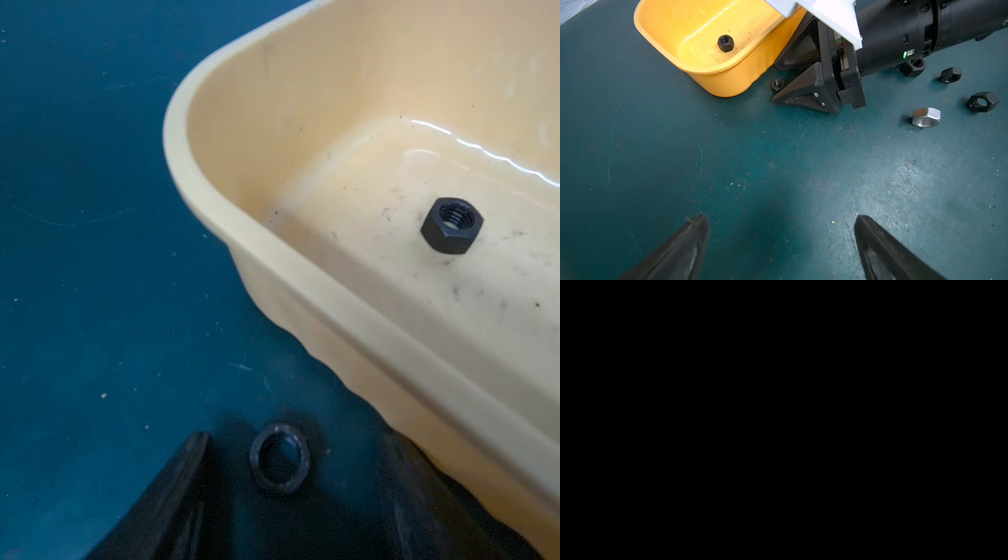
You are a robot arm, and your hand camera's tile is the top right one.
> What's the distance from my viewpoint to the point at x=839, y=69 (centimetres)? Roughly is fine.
approx. 15 cm
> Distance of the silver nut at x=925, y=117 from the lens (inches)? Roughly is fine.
approx. 7 in
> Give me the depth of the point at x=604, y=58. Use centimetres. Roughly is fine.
approx. 25 cm
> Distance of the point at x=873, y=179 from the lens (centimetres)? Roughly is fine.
approx. 17 cm
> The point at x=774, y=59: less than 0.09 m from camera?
no
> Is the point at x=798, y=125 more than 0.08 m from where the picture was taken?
yes
